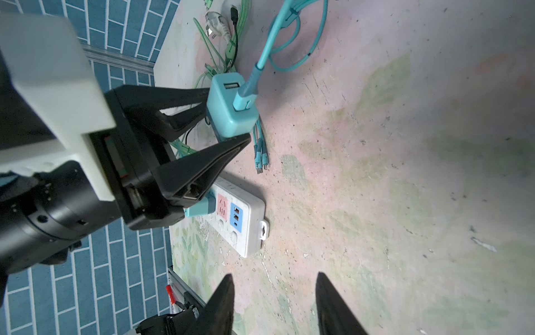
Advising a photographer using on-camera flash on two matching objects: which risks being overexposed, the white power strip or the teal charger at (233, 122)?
the teal charger
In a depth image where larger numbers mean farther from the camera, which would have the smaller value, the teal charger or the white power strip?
the teal charger
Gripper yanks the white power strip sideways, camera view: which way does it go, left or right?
right
